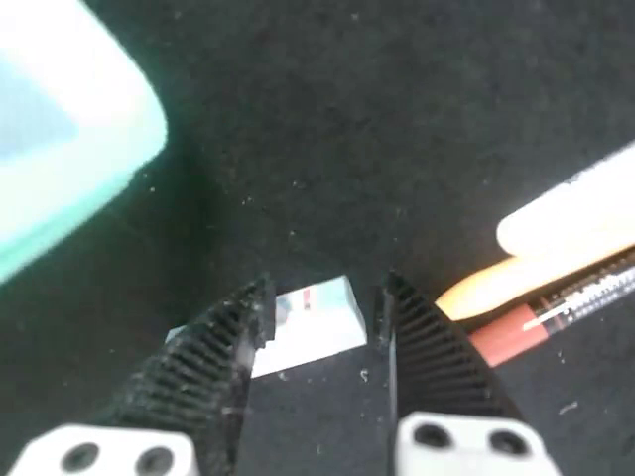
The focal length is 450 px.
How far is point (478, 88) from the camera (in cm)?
11.7
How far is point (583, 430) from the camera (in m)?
0.163
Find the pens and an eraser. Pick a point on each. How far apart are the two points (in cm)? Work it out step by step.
Pens: pixel (556, 262), depth ≈ 12.9 cm
Eraser: pixel (309, 332), depth ≈ 13.7 cm
Gap in the image plane ≈ 7.4 cm
Depth gap = 13.7 − 12.9 = 0.8 cm
Straight-line distance = √(gap in the image plane² + depth gap²) = √(7.4² + 0.8²) = 7.4 cm
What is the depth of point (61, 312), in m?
0.146
